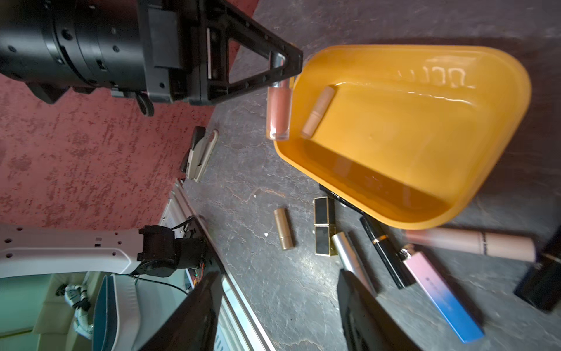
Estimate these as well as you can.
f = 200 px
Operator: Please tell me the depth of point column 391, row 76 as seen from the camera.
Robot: Roughly 25.6 cm.
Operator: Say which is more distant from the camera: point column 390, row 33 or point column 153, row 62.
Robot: Point column 390, row 33.
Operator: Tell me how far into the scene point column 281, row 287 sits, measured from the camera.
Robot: Roughly 32.2 cm.
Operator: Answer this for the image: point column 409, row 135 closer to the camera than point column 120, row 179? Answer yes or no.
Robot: Yes.
